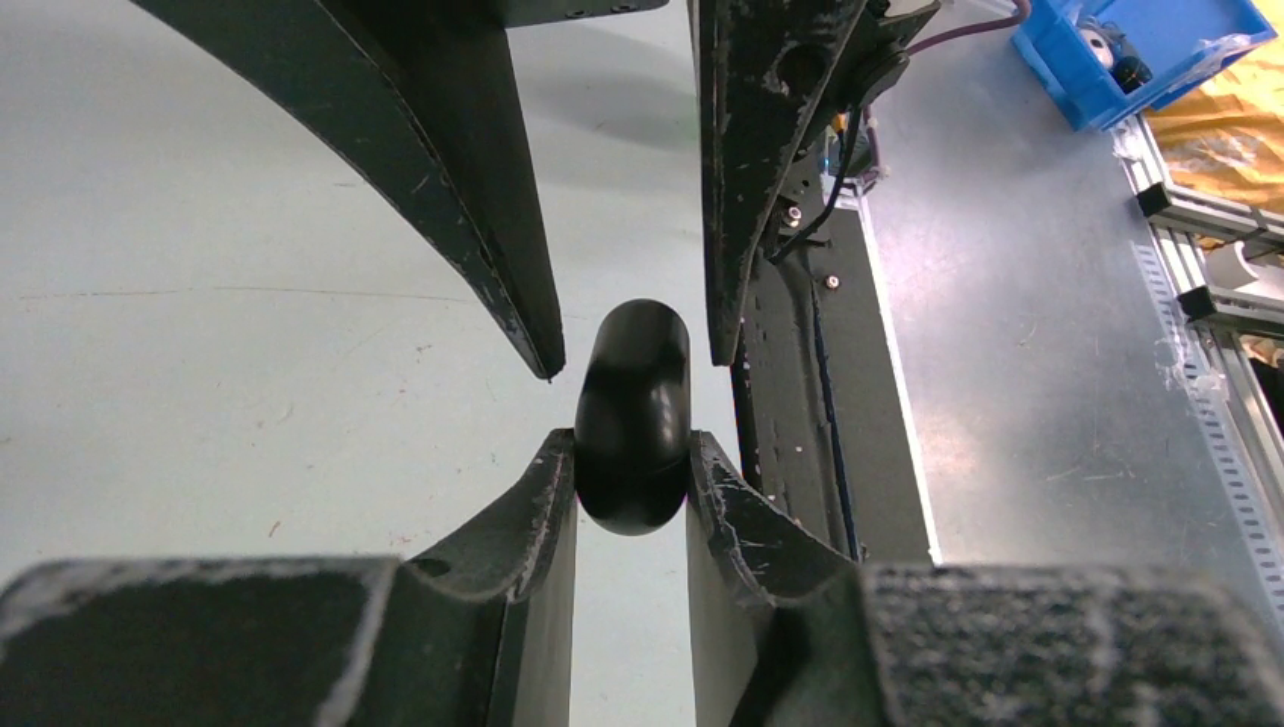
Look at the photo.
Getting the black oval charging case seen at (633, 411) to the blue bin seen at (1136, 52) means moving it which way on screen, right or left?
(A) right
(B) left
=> A
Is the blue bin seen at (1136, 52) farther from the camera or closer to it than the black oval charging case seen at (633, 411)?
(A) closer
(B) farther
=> B
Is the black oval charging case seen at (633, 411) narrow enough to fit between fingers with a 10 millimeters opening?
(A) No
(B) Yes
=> A
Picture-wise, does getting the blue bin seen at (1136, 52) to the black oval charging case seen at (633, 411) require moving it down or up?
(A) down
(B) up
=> A
